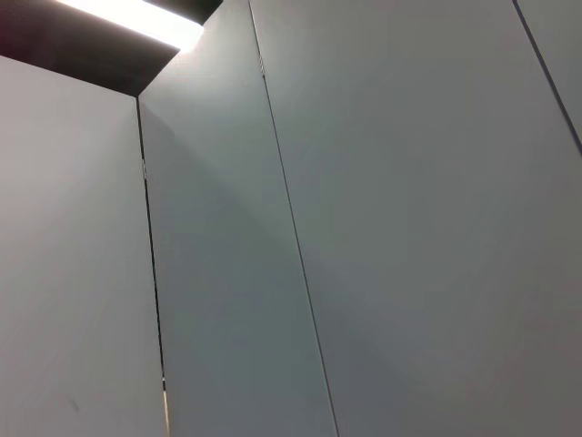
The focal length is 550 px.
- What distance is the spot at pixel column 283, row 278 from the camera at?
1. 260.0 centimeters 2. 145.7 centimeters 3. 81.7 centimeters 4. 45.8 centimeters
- 3.
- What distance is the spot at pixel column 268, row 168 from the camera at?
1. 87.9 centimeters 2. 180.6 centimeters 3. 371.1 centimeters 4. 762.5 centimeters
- 1.
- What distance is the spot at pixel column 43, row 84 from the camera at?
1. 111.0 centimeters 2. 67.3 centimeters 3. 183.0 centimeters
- 1.
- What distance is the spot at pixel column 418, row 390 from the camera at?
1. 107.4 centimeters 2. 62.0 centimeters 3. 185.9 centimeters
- 2.
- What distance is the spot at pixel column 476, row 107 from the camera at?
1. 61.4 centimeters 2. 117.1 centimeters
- 1.
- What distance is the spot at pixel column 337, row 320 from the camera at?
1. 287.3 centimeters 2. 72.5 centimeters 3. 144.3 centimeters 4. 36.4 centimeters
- 2.
